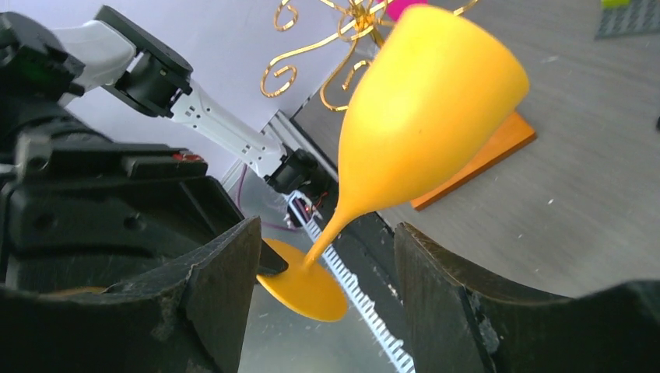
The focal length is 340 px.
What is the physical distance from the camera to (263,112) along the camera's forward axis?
2.996ft

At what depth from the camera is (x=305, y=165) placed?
630mm

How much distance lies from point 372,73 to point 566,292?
15.90 inches

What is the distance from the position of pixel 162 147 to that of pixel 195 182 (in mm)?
29

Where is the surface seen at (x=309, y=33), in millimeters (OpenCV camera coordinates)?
(-57, -388, 845)

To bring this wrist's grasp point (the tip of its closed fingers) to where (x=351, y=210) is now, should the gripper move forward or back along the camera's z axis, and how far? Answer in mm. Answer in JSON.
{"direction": "forward", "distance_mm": 48}

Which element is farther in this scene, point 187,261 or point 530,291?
point 187,261

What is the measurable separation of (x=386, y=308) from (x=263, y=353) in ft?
0.921

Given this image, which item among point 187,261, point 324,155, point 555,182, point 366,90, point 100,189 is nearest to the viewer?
point 187,261

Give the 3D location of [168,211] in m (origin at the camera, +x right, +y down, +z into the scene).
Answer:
(-0.091, 0.014, 0.187)

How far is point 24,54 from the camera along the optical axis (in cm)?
21.6

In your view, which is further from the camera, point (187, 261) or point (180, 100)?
point (180, 100)

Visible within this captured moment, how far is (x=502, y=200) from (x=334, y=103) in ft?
1.495

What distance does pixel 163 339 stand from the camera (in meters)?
0.064

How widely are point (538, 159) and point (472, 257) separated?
0.571ft

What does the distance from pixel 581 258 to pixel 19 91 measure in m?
0.577

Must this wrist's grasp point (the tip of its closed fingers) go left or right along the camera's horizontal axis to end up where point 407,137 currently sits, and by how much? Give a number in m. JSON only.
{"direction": "right", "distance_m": 0.041}

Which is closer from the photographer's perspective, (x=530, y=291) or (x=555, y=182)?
(x=530, y=291)

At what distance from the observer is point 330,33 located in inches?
34.18

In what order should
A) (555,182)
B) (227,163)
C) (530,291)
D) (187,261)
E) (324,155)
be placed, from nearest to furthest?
(530,291)
(187,261)
(555,182)
(324,155)
(227,163)

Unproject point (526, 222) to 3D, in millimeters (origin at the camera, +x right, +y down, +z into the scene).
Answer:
(273, 49, 469)

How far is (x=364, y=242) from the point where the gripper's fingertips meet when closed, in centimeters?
47.5

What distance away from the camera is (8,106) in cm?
20.2

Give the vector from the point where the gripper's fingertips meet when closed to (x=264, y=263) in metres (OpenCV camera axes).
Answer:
(-0.034, 0.024, 0.034)

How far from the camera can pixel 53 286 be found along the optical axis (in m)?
0.149

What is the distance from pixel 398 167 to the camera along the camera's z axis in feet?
0.573

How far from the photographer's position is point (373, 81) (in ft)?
0.598
